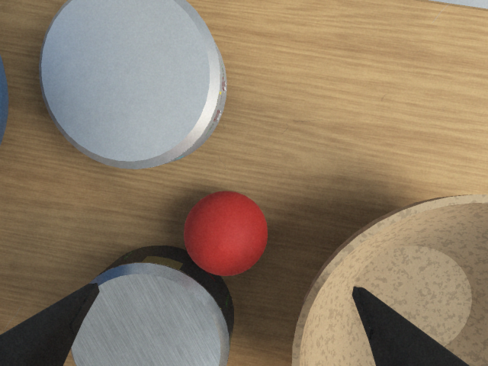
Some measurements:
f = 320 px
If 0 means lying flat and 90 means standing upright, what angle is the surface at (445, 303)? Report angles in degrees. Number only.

0

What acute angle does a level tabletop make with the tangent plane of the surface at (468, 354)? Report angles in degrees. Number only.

43

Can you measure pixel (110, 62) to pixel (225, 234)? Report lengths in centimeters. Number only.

9.2

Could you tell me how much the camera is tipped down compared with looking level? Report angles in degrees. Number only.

81

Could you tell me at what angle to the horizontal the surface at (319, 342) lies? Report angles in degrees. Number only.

53

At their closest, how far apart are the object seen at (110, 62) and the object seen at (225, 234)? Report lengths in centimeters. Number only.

2.3

